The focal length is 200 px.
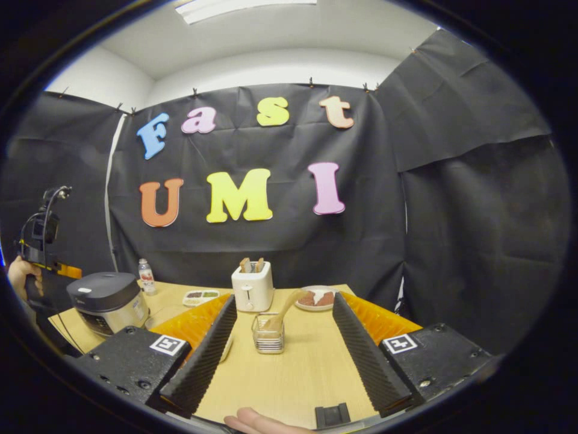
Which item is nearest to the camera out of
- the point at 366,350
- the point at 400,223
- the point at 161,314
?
the point at 366,350

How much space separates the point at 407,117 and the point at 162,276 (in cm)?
176.0

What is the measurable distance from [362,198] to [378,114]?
667 mm

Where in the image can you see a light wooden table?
(291, 373)

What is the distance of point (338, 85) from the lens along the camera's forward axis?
104.0 cm

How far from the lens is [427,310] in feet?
2.250

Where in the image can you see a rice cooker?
[109, 300]

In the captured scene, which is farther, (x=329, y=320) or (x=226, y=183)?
(x=226, y=183)

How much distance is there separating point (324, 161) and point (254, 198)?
1.454 feet

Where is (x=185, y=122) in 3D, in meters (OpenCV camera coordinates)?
(-0.671, -0.719, 0.996)

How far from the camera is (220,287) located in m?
0.963

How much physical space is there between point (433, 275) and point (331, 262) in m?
0.558

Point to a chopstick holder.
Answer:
(268,333)

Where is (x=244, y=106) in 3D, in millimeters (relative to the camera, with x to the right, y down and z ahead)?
(-276, -806, 1034)

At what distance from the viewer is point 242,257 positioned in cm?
98.0

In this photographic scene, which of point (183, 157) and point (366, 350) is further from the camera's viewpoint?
point (183, 157)

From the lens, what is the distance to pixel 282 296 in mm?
781

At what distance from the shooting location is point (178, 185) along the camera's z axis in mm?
978

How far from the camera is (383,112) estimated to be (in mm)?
967

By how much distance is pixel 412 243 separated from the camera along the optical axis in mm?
887
